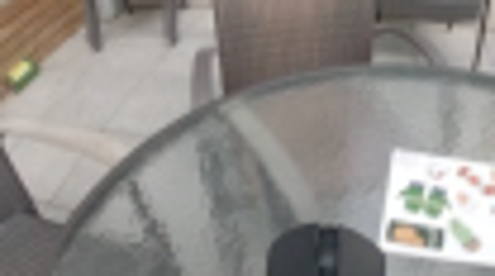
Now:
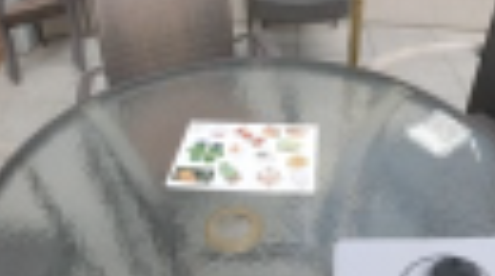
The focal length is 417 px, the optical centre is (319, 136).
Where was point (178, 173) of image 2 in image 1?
[393, 230]
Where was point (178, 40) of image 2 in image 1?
[309, 27]
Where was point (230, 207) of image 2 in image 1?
out of view
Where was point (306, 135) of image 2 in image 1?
out of view
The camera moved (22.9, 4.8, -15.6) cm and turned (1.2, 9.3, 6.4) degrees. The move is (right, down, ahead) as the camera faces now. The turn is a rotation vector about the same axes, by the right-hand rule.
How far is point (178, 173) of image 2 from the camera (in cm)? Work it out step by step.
Match in image 1: (393, 230)
Lens distortion: too large to triangulate
Depth by eye ≈ 59.5 cm
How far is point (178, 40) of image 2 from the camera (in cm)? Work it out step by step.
Match in image 1: (309, 27)
Lens distortion: too large to triangulate
Depth by eye ≈ 138.0 cm
